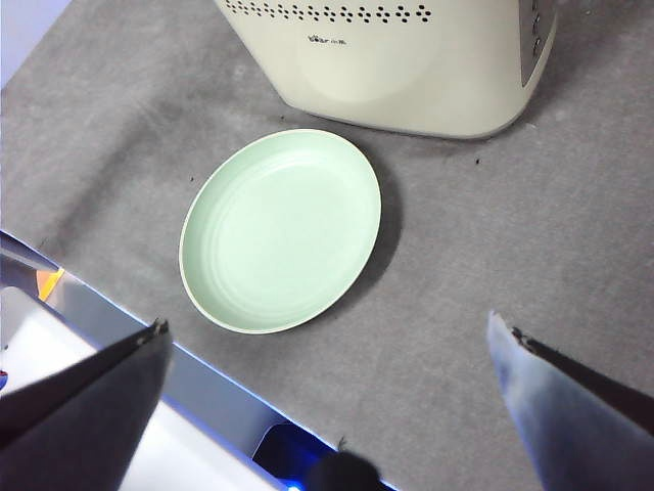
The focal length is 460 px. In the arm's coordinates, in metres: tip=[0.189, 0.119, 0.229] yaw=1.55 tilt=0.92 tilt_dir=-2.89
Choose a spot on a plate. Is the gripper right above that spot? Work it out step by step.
Plate: at (281, 230)
Where the gripper would land: (437, 428)
Offset right in the image ≈ -0.126 m
Offset up in the image ≈ 0.174 m
Image right, in the arm's axes = (cos(yaw), sin(yaw)) = (cos(1.55), sin(1.55)) = (0.021, 1.000)
Image up, in the arm's axes = (-sin(yaw), cos(yaw)) = (-1.000, 0.021)
Move = offset right × image right + offset up × image up = -0.126 × (0.021, 1.000) + 0.174 × (-1.000, 0.021) = (-0.177, -0.122) m
Goal = tip + move = (0.189, 0.119) + (-0.177, -0.122) = (0.012, -0.003) m
Length of the move = √((-0.177)² + (-0.122)²) = 0.215 m
Lined up (within 0.02 m)? 0.215 ≥ 0.02, so no
